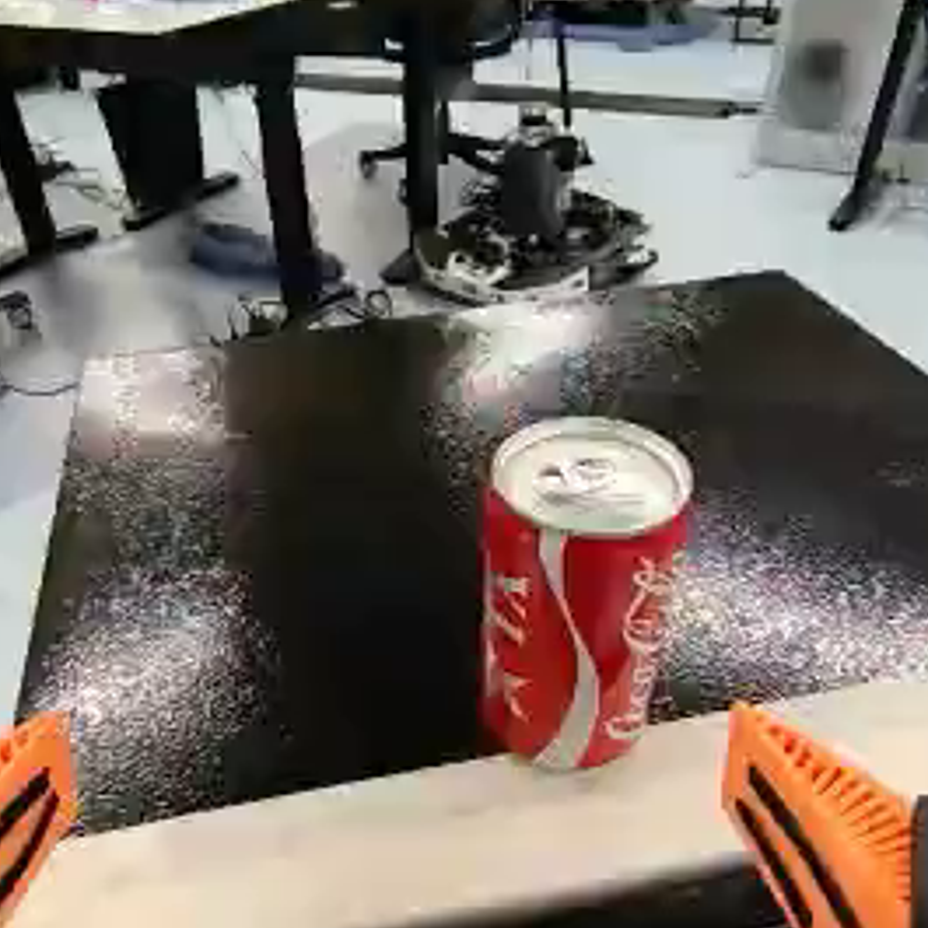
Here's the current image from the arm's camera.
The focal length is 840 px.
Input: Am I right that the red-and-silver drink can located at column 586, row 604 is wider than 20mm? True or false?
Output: true
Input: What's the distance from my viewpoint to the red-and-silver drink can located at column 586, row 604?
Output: 227mm
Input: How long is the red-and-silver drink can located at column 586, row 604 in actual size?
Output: 109mm
